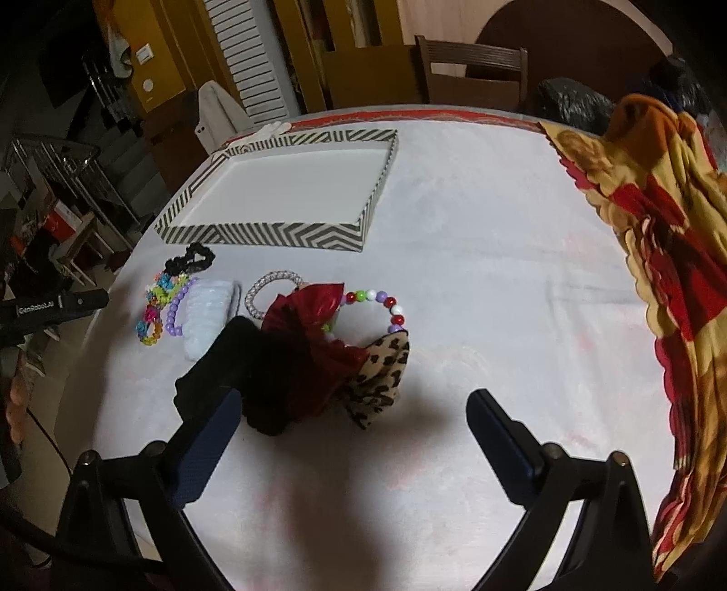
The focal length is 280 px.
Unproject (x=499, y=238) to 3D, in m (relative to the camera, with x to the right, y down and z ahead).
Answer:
(0.154, -0.075, 0.253)

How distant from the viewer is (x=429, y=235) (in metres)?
0.269

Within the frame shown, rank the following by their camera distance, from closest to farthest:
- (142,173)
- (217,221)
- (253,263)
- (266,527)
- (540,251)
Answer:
(266,527) < (540,251) < (253,263) < (217,221) < (142,173)

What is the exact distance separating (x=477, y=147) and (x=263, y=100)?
3.293ft

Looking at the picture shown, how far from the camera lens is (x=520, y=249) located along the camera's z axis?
0.791 ft

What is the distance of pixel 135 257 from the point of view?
0.374 m

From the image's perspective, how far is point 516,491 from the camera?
0.197 ft

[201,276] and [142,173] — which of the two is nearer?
[201,276]

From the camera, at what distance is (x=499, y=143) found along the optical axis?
361 millimetres

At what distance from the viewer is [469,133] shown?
389 mm

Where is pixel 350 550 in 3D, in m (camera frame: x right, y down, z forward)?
(0.000, 0.164, 0.138)

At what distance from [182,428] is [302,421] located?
131 mm

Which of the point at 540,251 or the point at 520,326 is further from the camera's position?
the point at 540,251

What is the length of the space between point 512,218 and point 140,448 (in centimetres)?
47.1

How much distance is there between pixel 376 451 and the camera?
0.175m

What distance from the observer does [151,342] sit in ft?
0.850

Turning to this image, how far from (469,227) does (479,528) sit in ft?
0.905
